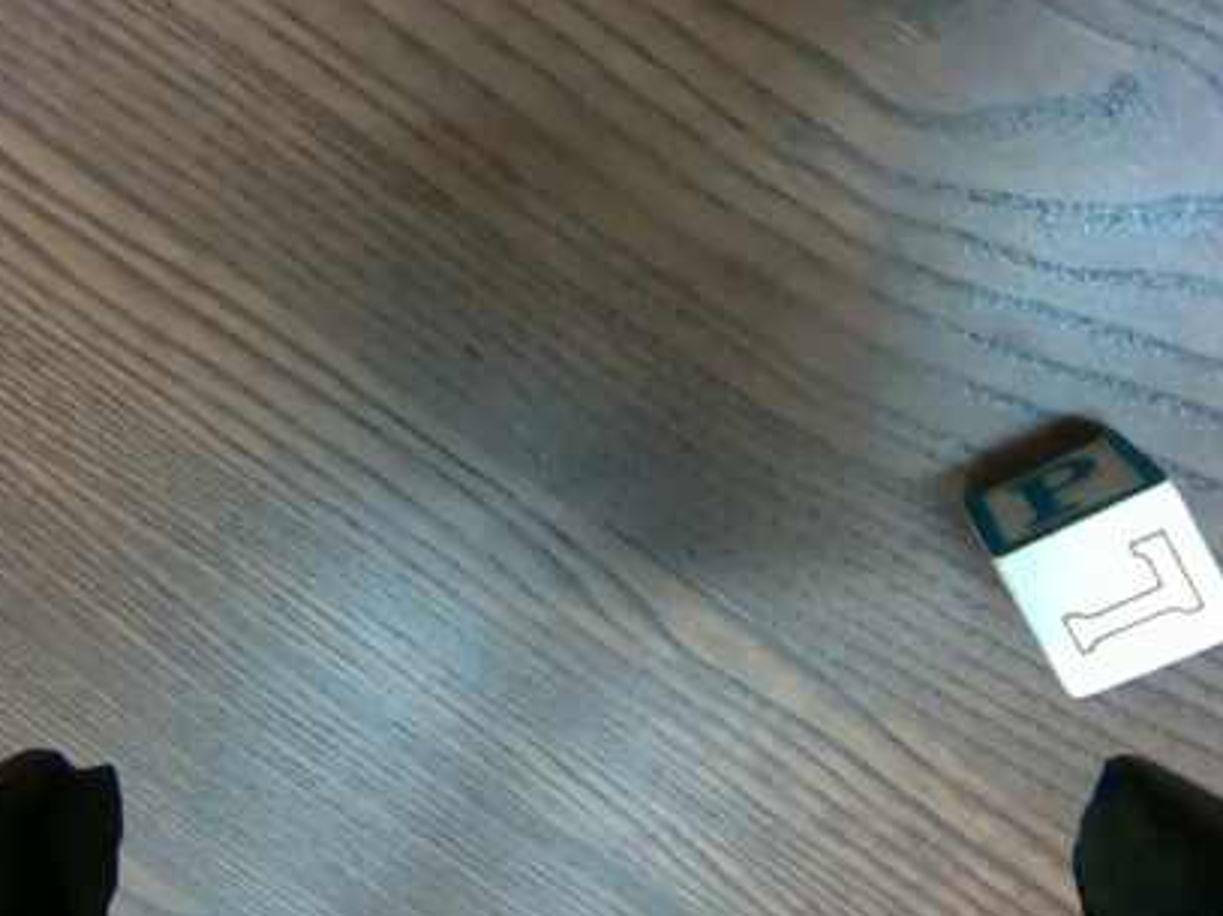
In camera coordinates, the cream-white cube has a depth of 15.6 cm.
The cream-white cube is roughly 2.9 cm across.
